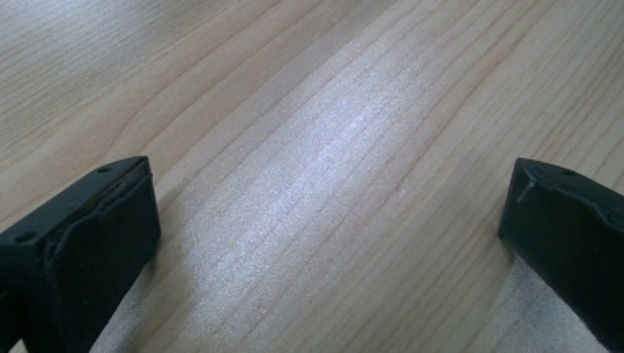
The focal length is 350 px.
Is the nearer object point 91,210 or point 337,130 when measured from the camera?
point 91,210

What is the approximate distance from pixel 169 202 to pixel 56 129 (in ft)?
0.149

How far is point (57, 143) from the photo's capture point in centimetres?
10.6

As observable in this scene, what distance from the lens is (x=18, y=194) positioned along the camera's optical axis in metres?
0.099

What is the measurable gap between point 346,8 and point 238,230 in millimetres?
90

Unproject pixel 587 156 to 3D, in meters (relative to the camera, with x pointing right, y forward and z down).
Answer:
(0.086, 0.110, -0.006)

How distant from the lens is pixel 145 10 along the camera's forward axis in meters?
0.127

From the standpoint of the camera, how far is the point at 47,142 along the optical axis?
0.106 metres

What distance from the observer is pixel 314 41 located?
12.4 centimetres

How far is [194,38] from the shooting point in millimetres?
123

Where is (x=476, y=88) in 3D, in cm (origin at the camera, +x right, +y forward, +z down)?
(5.5, 11.9, -2.9)

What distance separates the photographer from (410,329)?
9.0 centimetres

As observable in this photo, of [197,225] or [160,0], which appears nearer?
[197,225]

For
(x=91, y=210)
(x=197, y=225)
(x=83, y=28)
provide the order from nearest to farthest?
(x=91, y=210) < (x=197, y=225) < (x=83, y=28)

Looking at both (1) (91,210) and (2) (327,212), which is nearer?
(1) (91,210)

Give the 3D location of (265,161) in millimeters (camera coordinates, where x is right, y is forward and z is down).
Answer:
(-14, 106, -4)

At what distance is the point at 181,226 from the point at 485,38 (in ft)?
0.399

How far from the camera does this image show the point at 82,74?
0.116 meters

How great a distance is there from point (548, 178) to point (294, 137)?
0.219ft

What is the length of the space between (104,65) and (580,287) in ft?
0.464

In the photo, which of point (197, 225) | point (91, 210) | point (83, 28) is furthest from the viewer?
point (83, 28)

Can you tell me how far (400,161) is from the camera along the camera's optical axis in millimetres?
108

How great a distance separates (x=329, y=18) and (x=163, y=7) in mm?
61
